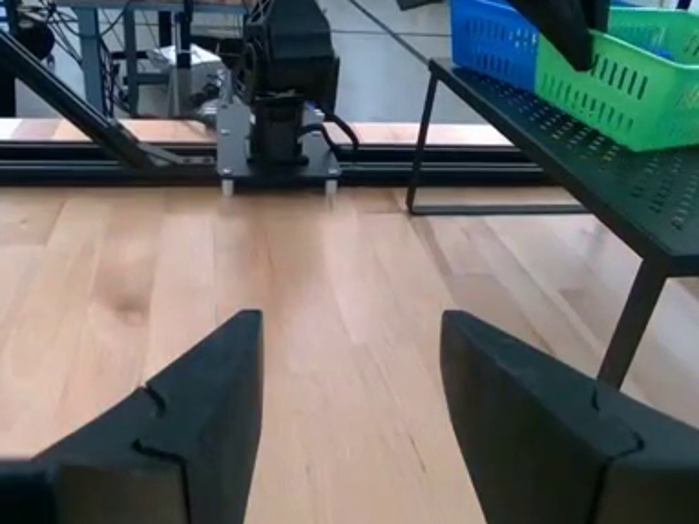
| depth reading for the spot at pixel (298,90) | 56.8cm. |
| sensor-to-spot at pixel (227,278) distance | 47.4cm. |
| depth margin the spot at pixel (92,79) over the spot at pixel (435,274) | 116.7cm. |
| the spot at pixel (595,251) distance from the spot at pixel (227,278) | 34.5cm. |
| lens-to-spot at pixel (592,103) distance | 38.2cm. |
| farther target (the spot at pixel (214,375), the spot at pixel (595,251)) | The spot at pixel (595,251). |
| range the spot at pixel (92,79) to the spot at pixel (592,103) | 164.7cm. |
